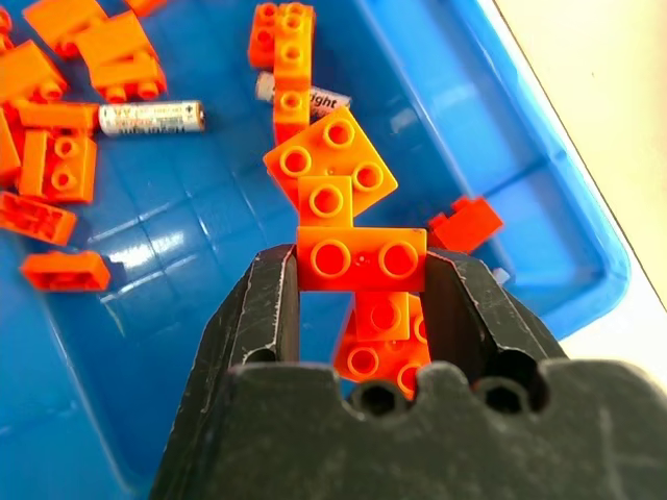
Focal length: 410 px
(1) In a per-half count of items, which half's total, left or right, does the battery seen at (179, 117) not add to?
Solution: Right
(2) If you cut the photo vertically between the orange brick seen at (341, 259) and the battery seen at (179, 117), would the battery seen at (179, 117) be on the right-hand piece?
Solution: No
